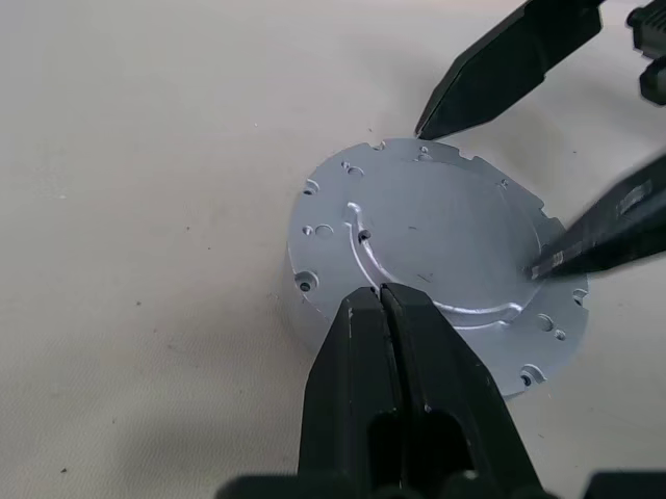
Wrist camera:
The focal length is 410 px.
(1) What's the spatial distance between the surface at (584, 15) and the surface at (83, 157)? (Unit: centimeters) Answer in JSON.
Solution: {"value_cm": 18}
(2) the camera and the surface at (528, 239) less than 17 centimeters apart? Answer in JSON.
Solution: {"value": true}
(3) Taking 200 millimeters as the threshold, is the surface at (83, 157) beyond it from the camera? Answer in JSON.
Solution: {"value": false}
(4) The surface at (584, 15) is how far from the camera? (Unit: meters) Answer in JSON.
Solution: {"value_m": 0.14}
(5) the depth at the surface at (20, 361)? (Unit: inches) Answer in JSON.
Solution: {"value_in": 4}
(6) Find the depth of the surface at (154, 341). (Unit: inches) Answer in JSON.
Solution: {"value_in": 5}
